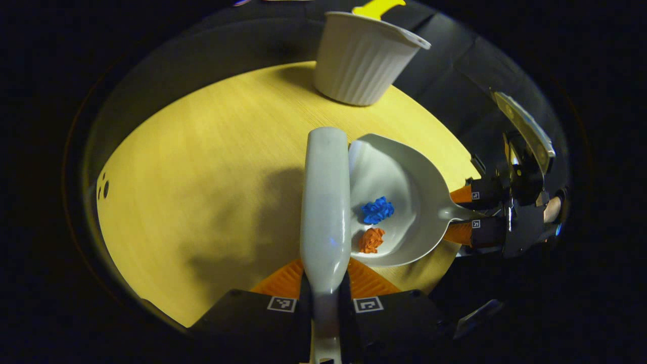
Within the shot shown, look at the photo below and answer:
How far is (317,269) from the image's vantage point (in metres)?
0.10

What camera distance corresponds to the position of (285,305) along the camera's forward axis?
0.198ft

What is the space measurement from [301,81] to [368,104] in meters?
0.18

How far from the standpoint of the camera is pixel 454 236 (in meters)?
0.18

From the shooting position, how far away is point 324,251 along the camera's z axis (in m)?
0.10

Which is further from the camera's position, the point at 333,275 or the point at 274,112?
the point at 274,112

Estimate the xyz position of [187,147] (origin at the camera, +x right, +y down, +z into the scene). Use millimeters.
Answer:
(-231, -72, 195)

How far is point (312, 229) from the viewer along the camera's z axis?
10.6 centimetres

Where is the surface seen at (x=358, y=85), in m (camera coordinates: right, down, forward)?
(0.064, -0.207, 0.239)

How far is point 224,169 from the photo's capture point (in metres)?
0.20

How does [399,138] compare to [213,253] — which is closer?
[213,253]

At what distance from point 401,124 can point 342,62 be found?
183mm

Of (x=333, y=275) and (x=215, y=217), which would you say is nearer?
(x=333, y=275)

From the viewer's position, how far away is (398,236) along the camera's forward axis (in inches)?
7.69

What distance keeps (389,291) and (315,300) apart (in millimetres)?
51

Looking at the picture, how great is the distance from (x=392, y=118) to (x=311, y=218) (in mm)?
300

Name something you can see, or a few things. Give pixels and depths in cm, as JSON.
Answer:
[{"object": "broom", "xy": [323, 201], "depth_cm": 11.3}]

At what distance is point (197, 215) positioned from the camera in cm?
16.5
